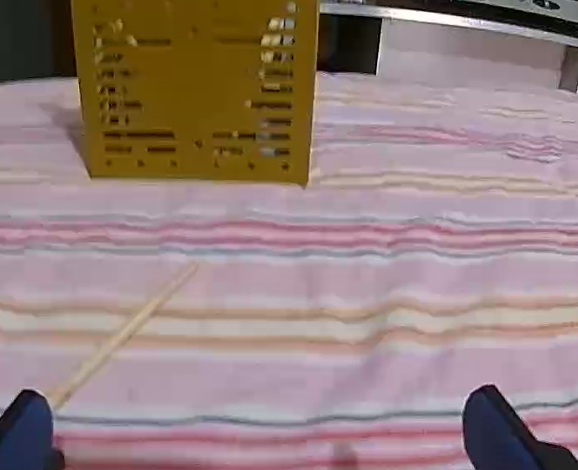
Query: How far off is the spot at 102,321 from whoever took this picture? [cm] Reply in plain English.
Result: The estimated depth of the spot at 102,321 from the camera is 22.8 cm.
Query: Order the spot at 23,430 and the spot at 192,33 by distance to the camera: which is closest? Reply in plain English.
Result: Of the spot at 23,430 and the spot at 192,33, the one in front from the camera's view is the spot at 23,430.
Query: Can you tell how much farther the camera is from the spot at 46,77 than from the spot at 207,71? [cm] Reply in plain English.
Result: The camera's distance to the spot at 46,77 is greater than its distance to the spot at 207,71 by 127.8 cm.
